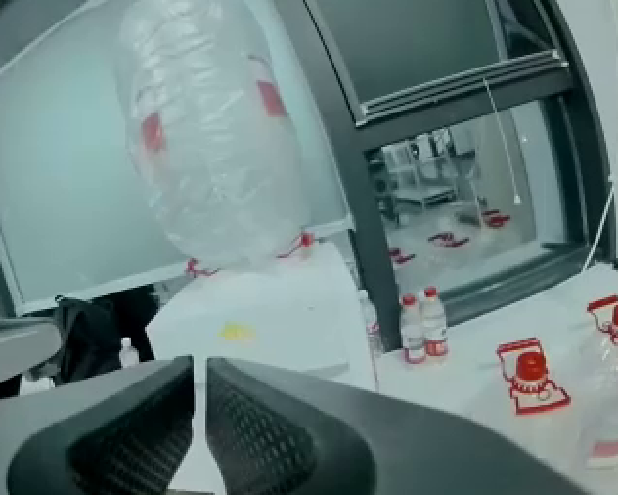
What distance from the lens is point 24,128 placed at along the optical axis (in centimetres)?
88.0

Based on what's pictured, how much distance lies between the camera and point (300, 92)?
937 millimetres

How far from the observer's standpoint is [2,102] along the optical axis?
838 millimetres

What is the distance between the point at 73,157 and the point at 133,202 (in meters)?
0.37

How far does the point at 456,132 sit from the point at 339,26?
2.335ft

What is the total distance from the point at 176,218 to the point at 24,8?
1768 millimetres

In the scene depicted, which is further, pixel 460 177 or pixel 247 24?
pixel 460 177

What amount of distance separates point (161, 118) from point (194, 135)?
0.07 m

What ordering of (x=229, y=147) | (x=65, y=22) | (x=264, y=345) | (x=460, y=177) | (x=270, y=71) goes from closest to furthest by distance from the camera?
(x=229, y=147)
(x=264, y=345)
(x=270, y=71)
(x=65, y=22)
(x=460, y=177)

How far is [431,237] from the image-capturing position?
1.61 metres

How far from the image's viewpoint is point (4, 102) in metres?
0.84

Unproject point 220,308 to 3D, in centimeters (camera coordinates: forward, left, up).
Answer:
(39.9, 11.9, -8.7)

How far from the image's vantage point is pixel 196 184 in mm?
362

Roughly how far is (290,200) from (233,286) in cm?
15.8

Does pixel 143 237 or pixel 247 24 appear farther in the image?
pixel 143 237

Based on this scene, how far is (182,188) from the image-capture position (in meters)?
0.37

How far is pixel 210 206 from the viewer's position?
364 mm

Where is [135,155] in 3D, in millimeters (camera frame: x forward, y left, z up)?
(400, 270, 147)

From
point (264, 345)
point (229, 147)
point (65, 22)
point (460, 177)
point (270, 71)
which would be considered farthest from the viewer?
point (460, 177)

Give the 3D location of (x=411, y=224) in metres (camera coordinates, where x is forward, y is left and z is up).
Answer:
(1.574, -0.524, 0.111)

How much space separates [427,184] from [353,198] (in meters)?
0.64

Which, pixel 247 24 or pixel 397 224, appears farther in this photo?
pixel 397 224

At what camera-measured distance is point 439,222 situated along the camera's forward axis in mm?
1595
